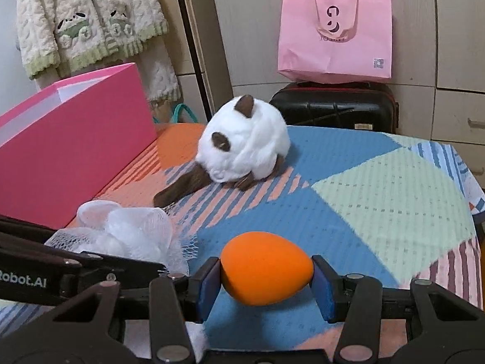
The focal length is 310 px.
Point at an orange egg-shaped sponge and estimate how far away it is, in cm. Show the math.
Pixel: (265, 268)
Edges: (222, 271), (312, 264)
Span in pixels = √((312 - 222)² + (271 - 264)²) = 90 px
Actual span ≈ 4.0 cm
Depth = focal length × actual span / span in pixels = 310 × 4.0 / 90 = 13.8 cm
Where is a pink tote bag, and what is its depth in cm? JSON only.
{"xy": [334, 38], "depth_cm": 72.9}
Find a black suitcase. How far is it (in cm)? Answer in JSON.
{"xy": [353, 105], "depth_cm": 74.3}
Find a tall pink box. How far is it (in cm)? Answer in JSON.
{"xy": [52, 152], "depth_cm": 24.5}
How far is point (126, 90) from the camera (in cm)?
32.9
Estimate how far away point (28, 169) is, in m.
0.220
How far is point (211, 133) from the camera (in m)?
0.255
